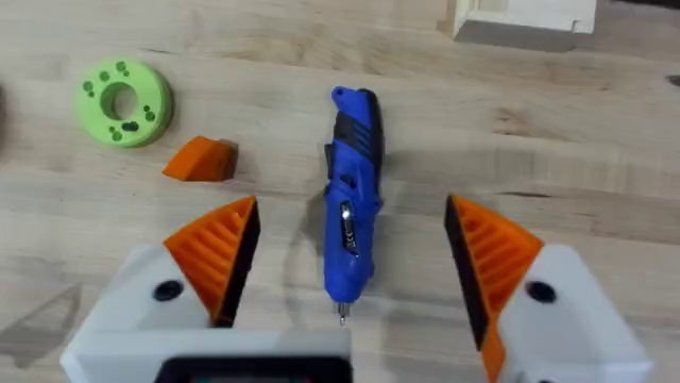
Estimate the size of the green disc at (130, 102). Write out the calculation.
True size ≈ 9.2 cm
Opposite edges: (77, 102), (171, 102)
Size in pixels = 171 − 77 = 94 px
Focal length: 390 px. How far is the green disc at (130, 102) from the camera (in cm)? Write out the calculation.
Distance = focal length × true size / size in pixels = 390 × 9.2 / 94 = 38.2 cm
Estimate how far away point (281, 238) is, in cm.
40.0
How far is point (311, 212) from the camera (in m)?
0.399
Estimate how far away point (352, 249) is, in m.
0.354
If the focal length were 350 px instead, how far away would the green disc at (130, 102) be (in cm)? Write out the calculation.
Distance = focal length × true size / size in pixels = 350 × 9.2 / 94 = 34.3 cm
